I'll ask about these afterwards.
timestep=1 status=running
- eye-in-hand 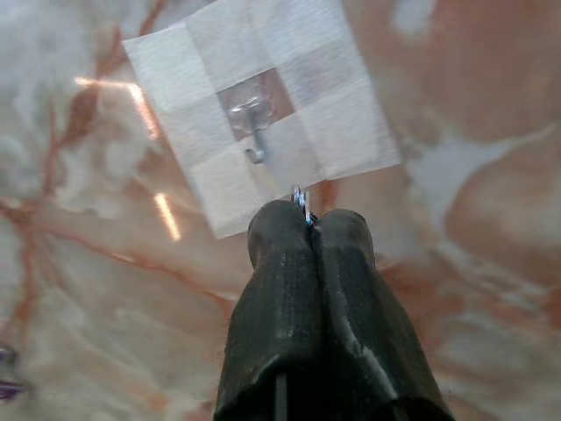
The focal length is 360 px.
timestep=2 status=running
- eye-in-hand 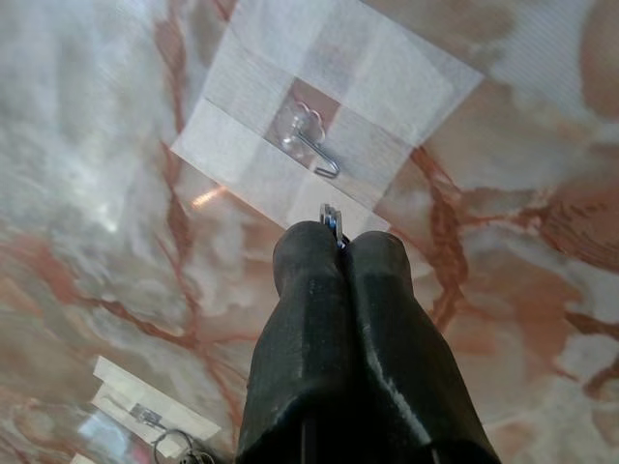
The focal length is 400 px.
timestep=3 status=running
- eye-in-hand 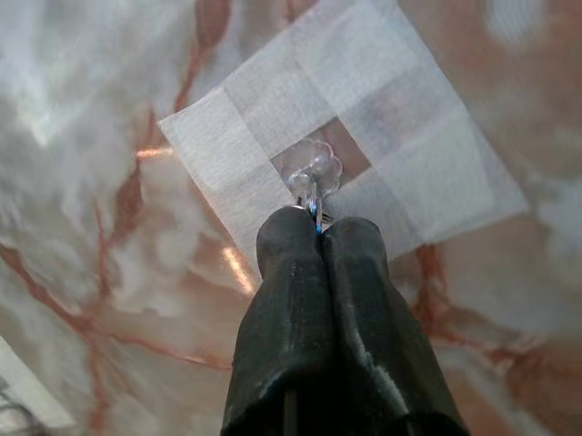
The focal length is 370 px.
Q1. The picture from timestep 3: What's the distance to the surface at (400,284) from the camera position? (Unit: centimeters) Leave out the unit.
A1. 14.4

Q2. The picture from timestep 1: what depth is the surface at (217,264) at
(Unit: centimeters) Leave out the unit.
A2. 20.6

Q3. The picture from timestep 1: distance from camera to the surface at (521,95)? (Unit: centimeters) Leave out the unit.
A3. 14.2

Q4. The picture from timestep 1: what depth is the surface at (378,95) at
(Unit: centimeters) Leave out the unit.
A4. 15.3

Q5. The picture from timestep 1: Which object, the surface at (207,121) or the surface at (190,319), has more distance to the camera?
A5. surface at (190,319)

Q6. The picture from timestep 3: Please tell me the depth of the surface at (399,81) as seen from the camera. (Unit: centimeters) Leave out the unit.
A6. 12.0

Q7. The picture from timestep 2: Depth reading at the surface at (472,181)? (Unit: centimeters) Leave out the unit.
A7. 16.0

